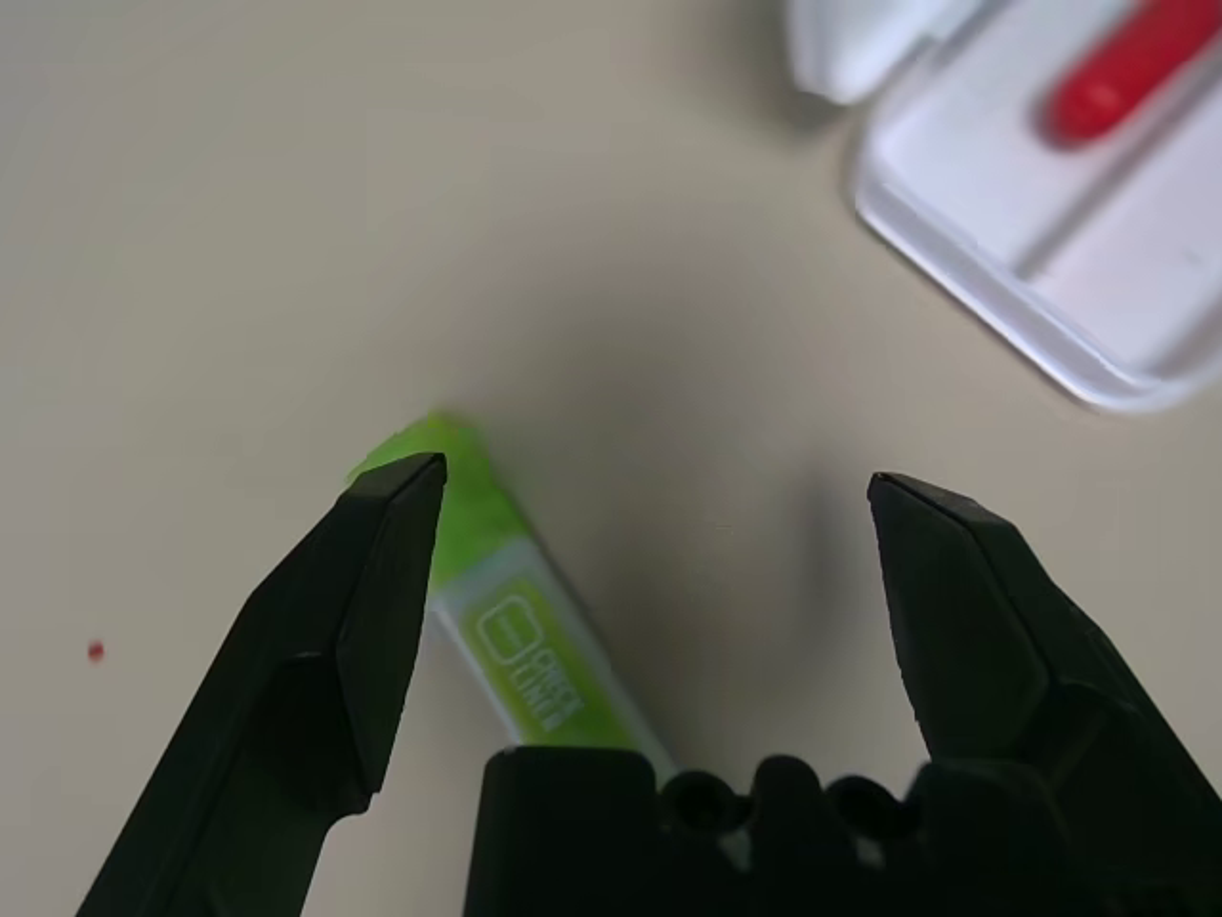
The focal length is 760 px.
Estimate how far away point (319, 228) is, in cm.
18.4
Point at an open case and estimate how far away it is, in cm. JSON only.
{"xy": [1012, 266], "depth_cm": 15.7}
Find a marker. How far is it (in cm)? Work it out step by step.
Position in the image: (1125, 75)
Edges: (1106, 39), (1153, 91)
Size in pixels = √((1153 − 1106)² + (91 − 39)²) = 70 px
Actual size ≈ 1.4 cm
Distance = focal length × actual size / size in pixels = 760 × 1.4 / 70 = 15.2 cm
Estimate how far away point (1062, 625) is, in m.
0.081
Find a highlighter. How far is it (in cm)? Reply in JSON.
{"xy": [512, 614], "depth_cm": 15.9}
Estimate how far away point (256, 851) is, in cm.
7.0
